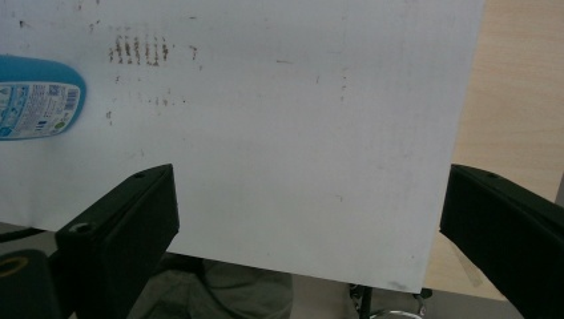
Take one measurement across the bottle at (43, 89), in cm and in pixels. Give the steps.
Real size ~ 8.1 cm
Endpoints: (43, 60), (43, 136)
Apparent size = 136 - 60 = 76 px
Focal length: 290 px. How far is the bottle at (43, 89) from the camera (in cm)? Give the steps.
Distance from the camera = focal length * real size / apparent size = 290 * 8.1 / 76 = 30.9 cm
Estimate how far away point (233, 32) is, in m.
0.299
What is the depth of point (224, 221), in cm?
33.9
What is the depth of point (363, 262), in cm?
32.2
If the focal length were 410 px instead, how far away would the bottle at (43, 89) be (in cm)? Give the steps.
Distance from the camera = focal length * real size / apparent size = 410 * 8.1 / 76 = 43.7 cm
